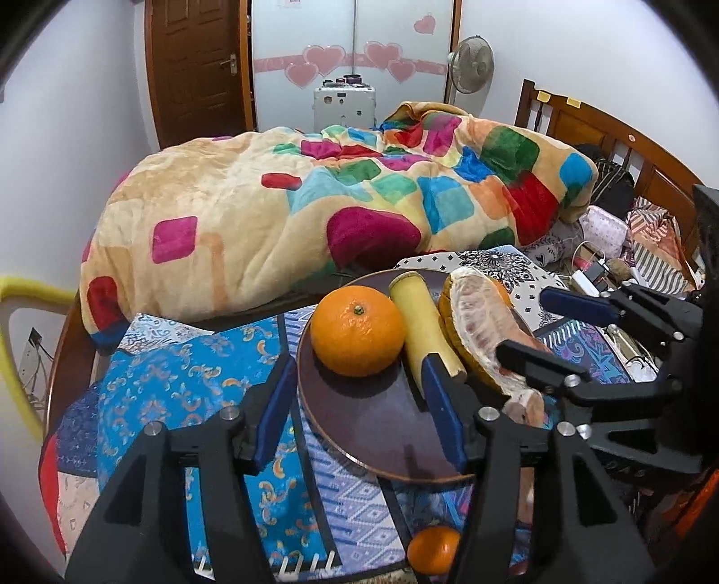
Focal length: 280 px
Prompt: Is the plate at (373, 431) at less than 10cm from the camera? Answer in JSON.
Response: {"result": false}

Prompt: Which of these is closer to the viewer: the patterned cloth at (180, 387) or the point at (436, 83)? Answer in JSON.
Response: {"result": "patterned cloth at (180, 387)"}

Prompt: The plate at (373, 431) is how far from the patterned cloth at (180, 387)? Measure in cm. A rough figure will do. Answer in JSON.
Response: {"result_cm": 16}

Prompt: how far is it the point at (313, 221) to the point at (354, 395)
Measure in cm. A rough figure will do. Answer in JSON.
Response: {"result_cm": 27}

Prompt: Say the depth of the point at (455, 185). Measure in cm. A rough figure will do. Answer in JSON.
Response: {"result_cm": 53}

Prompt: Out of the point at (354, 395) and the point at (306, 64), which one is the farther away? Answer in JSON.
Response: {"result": "point at (306, 64)"}

